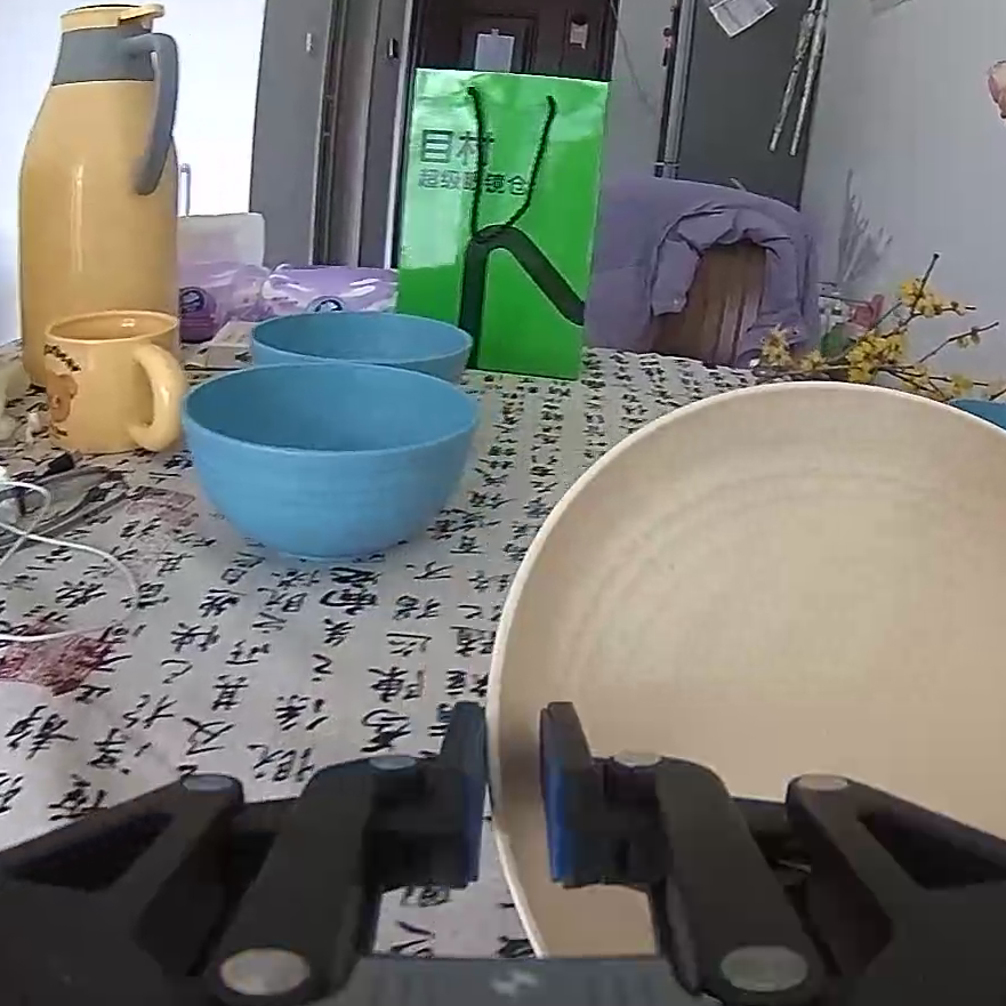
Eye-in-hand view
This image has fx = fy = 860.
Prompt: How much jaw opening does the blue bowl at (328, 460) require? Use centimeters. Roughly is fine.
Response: Looks like 12 centimeters.

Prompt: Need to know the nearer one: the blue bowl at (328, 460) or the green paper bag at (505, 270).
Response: The blue bowl, by the look of it.

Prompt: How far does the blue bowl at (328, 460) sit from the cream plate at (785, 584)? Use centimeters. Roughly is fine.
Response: Looks like 20 centimeters.

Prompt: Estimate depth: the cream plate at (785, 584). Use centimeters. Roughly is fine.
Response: Approximately 20 centimeters.

